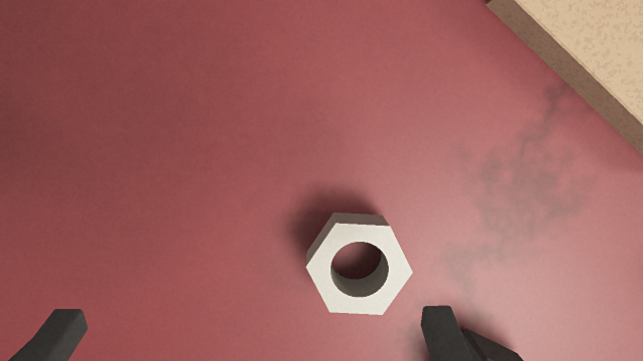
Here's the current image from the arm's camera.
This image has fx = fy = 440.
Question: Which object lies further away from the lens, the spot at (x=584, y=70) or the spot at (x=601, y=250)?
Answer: spot at (x=601, y=250)

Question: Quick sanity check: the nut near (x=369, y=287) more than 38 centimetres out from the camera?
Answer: no

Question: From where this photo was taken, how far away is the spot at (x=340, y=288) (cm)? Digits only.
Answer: 18.6

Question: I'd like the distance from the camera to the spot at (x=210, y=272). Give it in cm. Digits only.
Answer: 20.2

